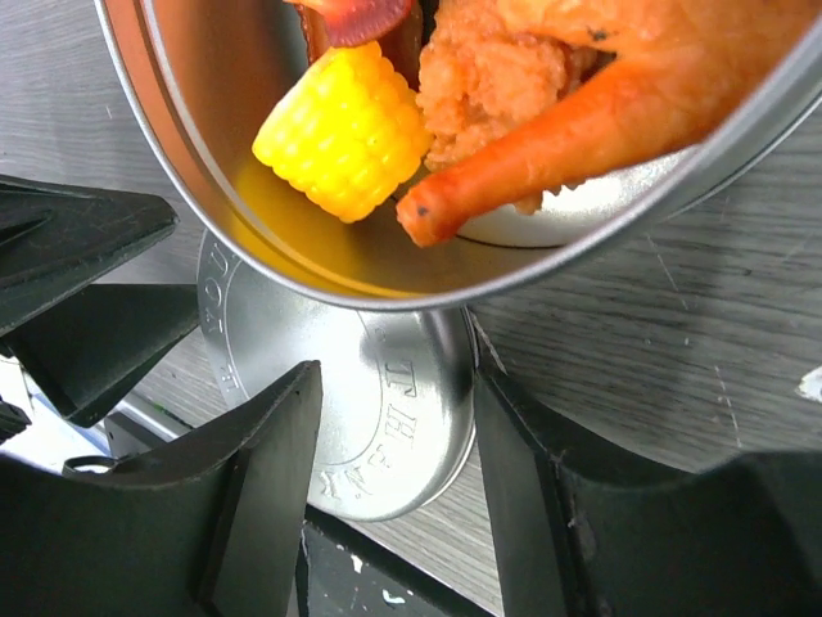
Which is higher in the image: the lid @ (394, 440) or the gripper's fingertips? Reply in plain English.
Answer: The gripper's fingertips are higher in the image.
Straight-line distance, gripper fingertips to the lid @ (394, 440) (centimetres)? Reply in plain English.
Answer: The gap is 2.6 centimeters.
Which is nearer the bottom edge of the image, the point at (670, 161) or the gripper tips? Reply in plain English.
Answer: The gripper tips are nearer the bottom of the image than the point at (670, 161).
